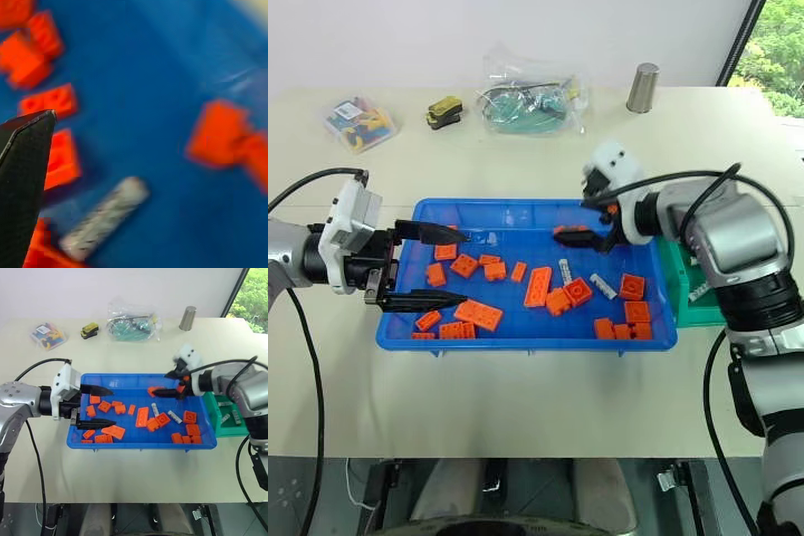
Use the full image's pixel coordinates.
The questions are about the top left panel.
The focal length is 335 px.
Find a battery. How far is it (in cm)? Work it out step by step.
Location: (104, 215)
Endpoints: (67, 254), (143, 181)
Apparent size = √((143 - 67)² + (254 - 181)²) = 105 px
Real size ≈ 4.8 cm
Depth = focal length · real size / apparent size = 335 · 4.8 / 105 = 15.3 cm
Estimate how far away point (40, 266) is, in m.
0.142
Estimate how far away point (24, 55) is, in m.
0.202
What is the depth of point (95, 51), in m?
0.207
